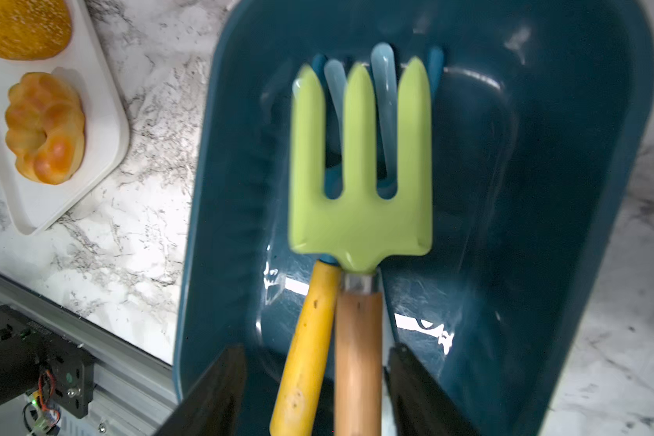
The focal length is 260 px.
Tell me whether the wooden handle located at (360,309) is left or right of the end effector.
That's right.
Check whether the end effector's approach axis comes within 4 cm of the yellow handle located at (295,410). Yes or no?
No.
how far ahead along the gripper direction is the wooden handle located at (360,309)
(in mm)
It's 33 mm.
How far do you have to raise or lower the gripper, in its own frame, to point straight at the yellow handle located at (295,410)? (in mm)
It's 63 mm down.
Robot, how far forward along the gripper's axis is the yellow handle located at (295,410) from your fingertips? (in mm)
19 mm from the fingertips.
